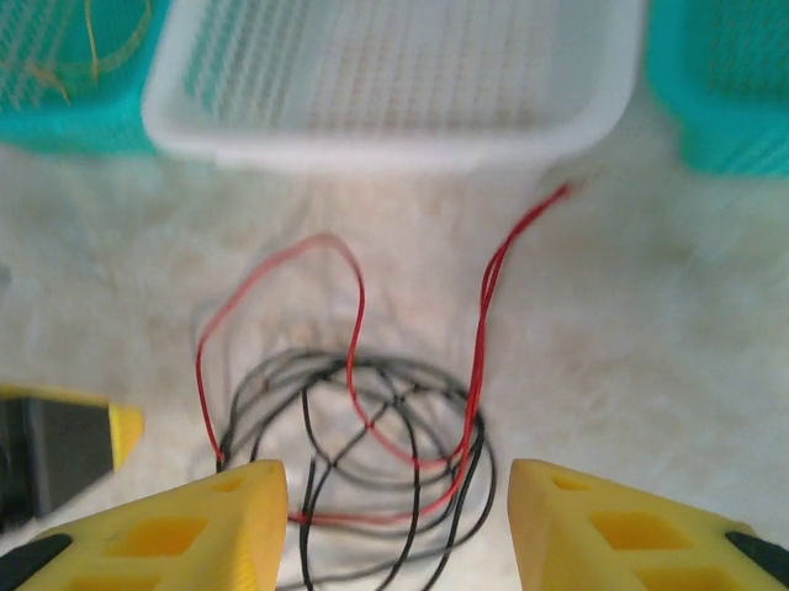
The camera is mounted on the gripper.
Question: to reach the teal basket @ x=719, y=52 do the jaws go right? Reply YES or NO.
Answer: YES.

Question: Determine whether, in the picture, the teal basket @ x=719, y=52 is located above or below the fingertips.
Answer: Above.

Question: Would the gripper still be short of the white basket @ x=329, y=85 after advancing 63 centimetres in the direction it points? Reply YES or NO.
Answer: NO.

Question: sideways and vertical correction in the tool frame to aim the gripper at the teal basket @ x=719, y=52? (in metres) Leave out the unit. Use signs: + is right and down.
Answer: 0.202, -0.082

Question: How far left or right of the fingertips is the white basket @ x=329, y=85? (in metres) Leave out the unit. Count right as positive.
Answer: -0.049

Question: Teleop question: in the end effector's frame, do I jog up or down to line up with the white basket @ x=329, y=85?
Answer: up

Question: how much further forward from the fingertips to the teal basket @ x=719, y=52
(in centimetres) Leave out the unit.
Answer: 26.6

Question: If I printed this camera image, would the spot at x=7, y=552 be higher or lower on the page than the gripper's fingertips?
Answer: Lower.

